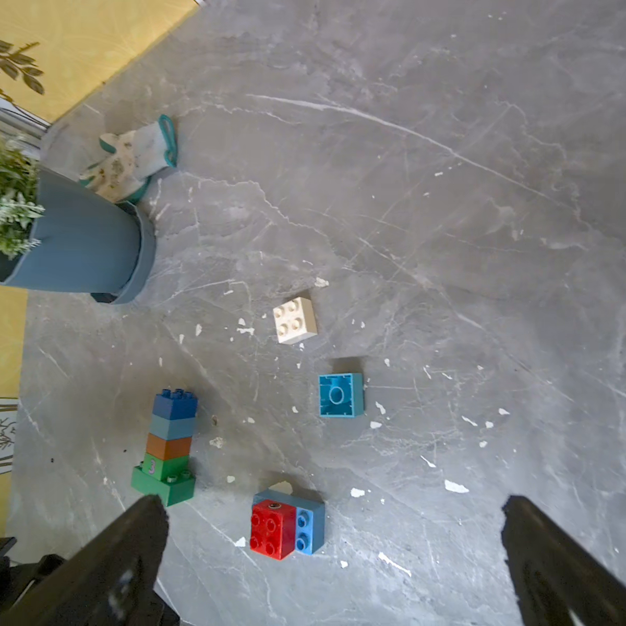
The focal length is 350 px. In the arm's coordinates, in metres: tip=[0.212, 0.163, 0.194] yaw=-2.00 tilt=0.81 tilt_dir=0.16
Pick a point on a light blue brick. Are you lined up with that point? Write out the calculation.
Light blue brick: pixel (166, 429)
Spot straight below the gripper: (459, 433)
Gap right in the image ≈ -0.281 m
Gap up in the image ≈ -0.013 m
Image right, in the arm's axes = (cos(yaw), sin(yaw)) = (cos(-2.00), sin(-2.00)) = (-0.416, -0.909)
Image up, in the arm's axes = (-sin(yaw), cos(yaw)) = (0.909, -0.416)
Move = gap right × image right + gap up × image up = -0.281 × (-0.416, -0.909) + (-0.013) × (0.909, -0.416) = (0.105, 0.261) m
Goal = tip + move = (0.212, 0.163) + (0.105, 0.261) = (0.317, 0.424) m
Distance to move = √(0.105² + 0.261²) = 0.281 m
Lined up (within 0.02 m)? 0.281 ≥ 0.02, so no
